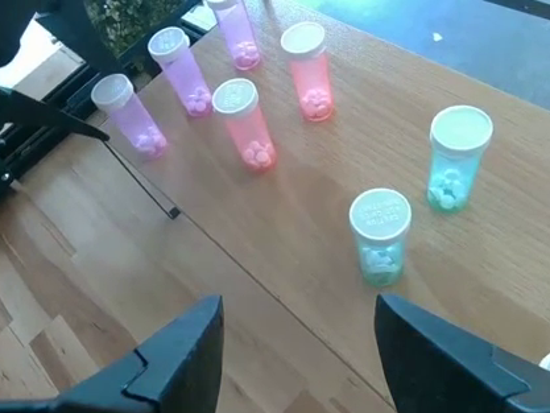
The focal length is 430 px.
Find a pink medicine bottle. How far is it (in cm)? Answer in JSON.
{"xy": [170, 52], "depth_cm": 28.6}
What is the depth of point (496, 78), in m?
1.461
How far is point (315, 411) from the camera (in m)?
0.352
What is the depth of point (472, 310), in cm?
21.8
